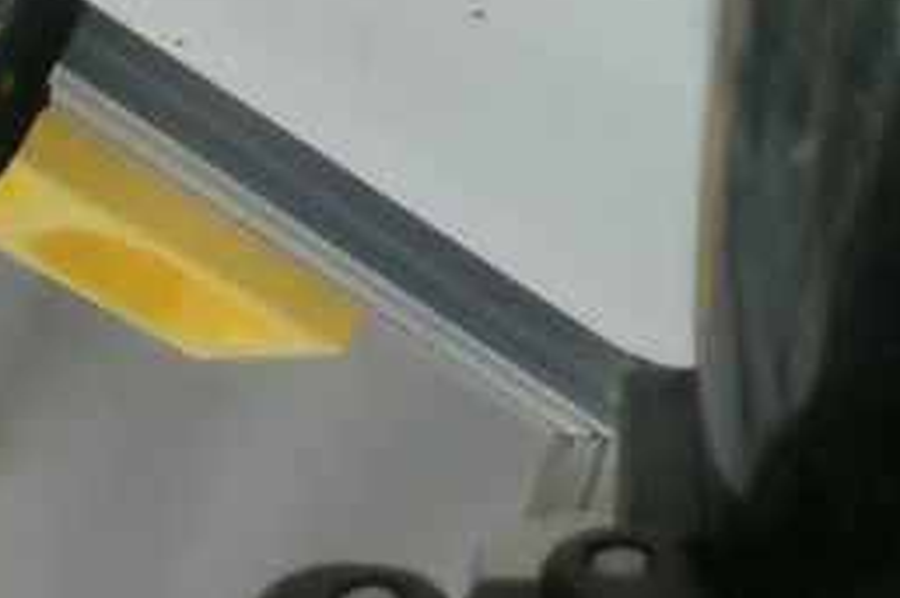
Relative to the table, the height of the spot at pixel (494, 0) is 0 mm.
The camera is 252 mm above the table.
